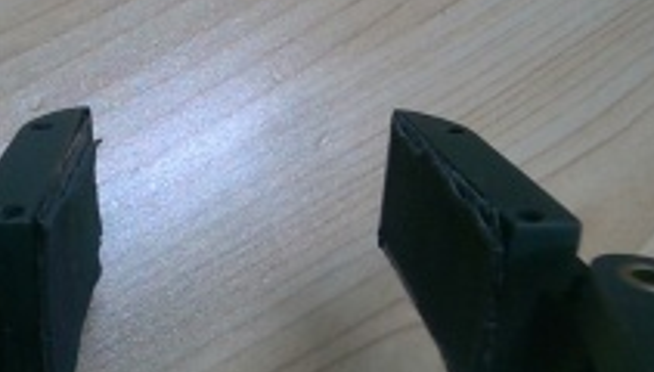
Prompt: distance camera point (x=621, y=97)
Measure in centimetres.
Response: I'd say 17.3cm.

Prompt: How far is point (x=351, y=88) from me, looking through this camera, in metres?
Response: 0.144m.

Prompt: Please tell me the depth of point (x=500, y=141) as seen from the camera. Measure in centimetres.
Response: That's 15.4cm.

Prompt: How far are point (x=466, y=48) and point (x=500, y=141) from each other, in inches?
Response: I get 0.9in.

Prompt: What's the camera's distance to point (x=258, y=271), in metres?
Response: Its depth is about 0.120m.

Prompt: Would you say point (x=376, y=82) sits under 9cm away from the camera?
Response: no

